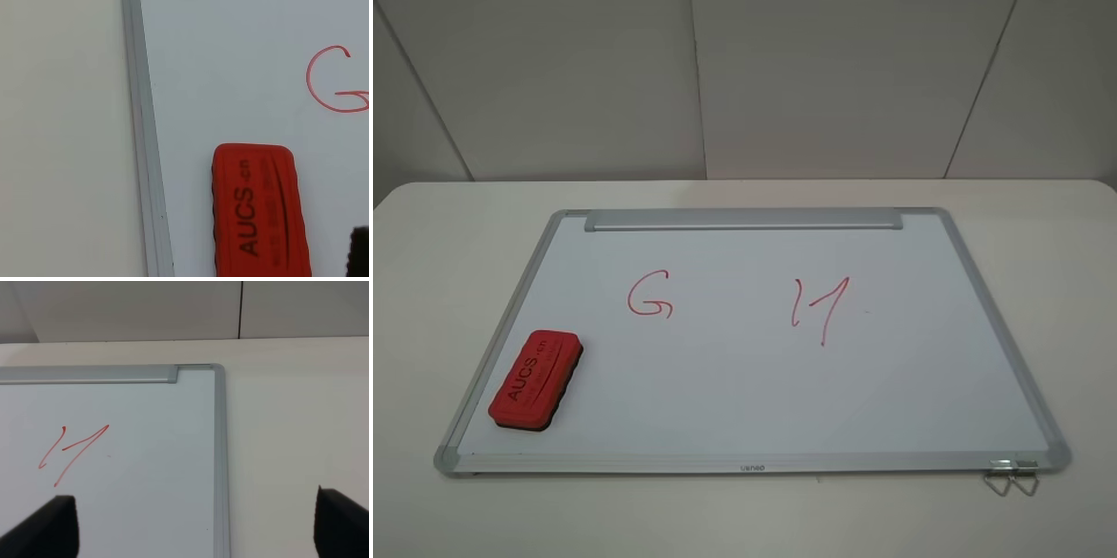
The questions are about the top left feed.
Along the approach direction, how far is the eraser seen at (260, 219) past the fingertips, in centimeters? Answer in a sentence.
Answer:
The along-axis distance from the fingertips to the eraser seen at (260, 219) works out to 21.4 centimeters.
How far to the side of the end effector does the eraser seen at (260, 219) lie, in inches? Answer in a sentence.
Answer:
With respect to the gripper tips, the lateral displacement of the eraser seen at (260, 219) is 3.0 inches right.
